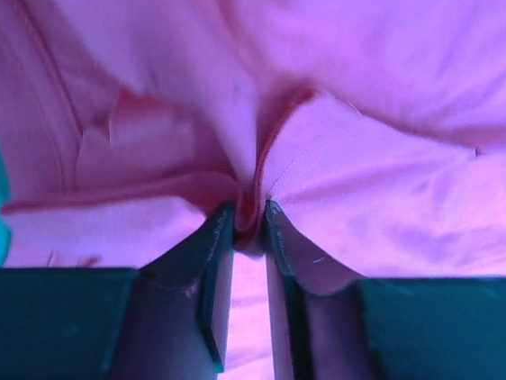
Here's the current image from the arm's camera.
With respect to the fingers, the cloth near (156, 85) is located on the left.
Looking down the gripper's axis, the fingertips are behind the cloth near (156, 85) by 0.02 metres.
